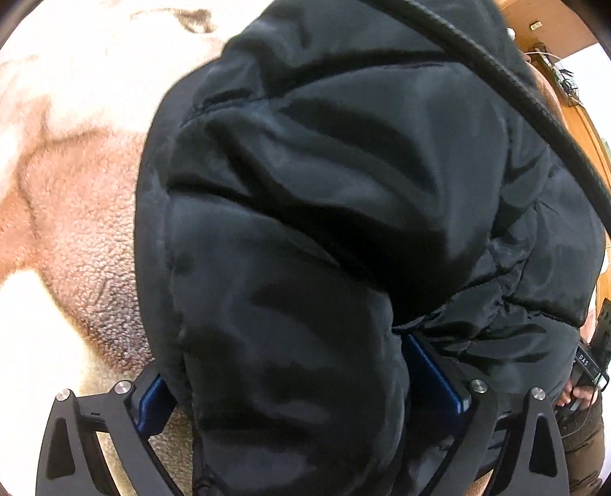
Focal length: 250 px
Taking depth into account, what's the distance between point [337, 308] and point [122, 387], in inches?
3.1 in
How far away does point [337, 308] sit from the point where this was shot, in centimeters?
5.7 cm
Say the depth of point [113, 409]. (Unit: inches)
1.8 in
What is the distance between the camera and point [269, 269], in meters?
0.056 m
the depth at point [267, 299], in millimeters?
56 mm
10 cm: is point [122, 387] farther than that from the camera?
no
